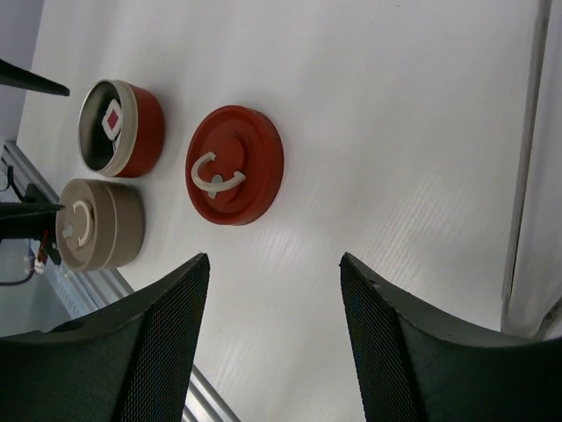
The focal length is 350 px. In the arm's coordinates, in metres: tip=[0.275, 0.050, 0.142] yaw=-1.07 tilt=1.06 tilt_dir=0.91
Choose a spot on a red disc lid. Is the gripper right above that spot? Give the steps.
Red disc lid: at (234, 162)
Spot straight below the gripper: (377, 249)
Offset right in the picture ≈ -0.131 m
Offset up in the picture ≈ 0.077 m
Picture right, in the arm's axes = (cos(yaw), sin(yaw)) = (cos(-1.07), sin(-1.07)) = (0.480, -0.877)
Picture up, in the arm's axes = (-sin(yaw), cos(yaw)) = (0.877, 0.480)
Move = offset right × picture right + offset up × picture up = -0.131 × (0.480, -0.877) + 0.077 × (0.877, 0.480) = (0.005, 0.152) m
New position = tip + move = (0.275, 0.050) + (0.005, 0.152) = (0.280, 0.202) m
Distance to move = √(0.005² + 0.152²) = 0.152 m
Lined up (within 0.02 m)? 0.152 ≥ 0.02, so no
